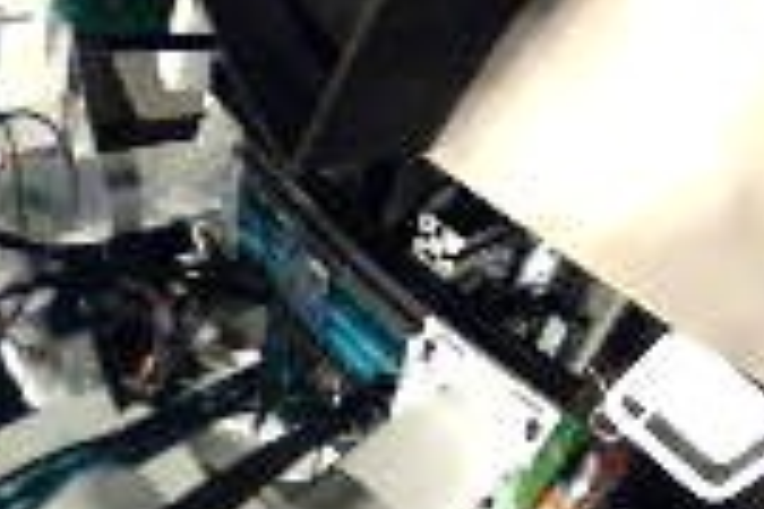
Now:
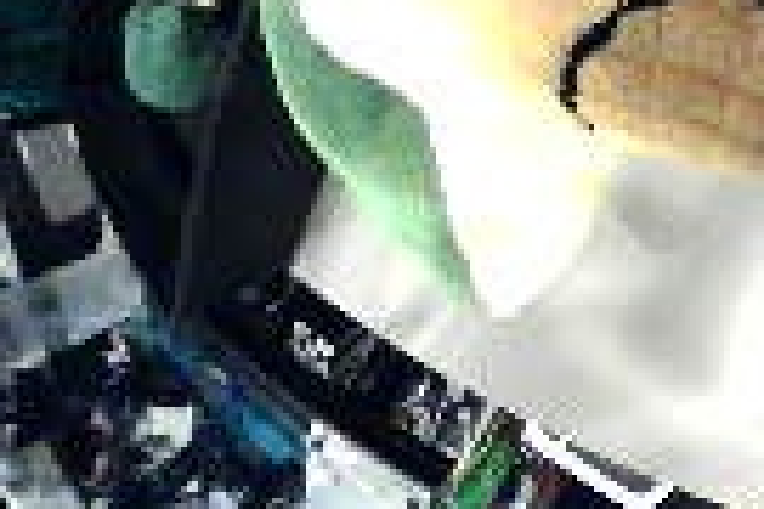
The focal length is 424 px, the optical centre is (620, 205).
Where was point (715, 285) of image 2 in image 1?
out of view
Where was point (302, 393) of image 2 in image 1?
[416, 290]
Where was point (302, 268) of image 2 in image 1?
[448, 153]
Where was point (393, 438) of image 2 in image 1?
[516, 346]
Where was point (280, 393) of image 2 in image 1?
[390, 287]
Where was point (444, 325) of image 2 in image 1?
[610, 214]
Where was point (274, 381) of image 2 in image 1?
[385, 275]
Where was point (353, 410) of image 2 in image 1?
[474, 314]
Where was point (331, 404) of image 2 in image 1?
[448, 306]
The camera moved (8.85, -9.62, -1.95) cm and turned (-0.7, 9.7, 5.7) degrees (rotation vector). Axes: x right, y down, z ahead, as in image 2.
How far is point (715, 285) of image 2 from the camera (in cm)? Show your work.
In image 1: out of view, so can't triangulate
Depth: about 29.4 cm
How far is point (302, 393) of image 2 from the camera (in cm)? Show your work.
In image 1: (416, 290)
Lens distortion: too large to triangulate
Depth: about 33.9 cm
